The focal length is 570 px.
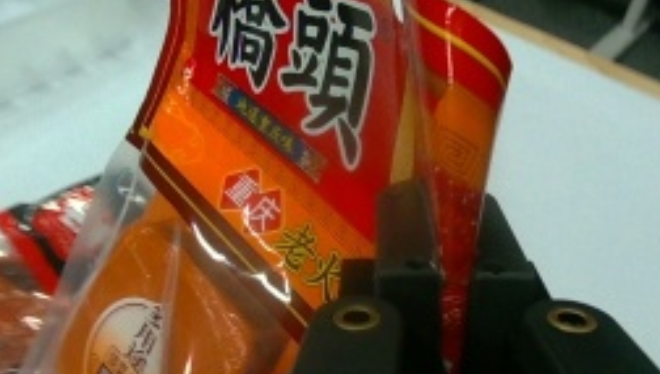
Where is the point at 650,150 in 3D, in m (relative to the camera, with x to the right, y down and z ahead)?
(0.206, -0.024, 0.351)

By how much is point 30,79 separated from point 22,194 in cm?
9.5

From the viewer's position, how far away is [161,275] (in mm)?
145

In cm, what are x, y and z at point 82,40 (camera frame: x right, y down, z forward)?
(-16.2, -9.7, 39.1)

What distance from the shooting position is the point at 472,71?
0.10 meters

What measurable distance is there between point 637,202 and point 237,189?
10.64 inches

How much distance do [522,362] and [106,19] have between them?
1.287ft

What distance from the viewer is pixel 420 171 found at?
10.0 cm

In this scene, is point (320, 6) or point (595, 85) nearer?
point (320, 6)

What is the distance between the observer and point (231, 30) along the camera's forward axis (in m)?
0.15

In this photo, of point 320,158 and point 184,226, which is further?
point 184,226

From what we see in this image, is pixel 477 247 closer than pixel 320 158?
Yes

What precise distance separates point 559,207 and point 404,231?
25.8 centimetres

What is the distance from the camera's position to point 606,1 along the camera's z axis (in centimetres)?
174.1

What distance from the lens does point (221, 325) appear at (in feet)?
0.42

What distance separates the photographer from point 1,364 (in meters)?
0.23

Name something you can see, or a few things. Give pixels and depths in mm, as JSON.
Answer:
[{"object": "printed header", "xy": [305, 87], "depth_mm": 127}]

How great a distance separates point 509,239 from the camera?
87 millimetres
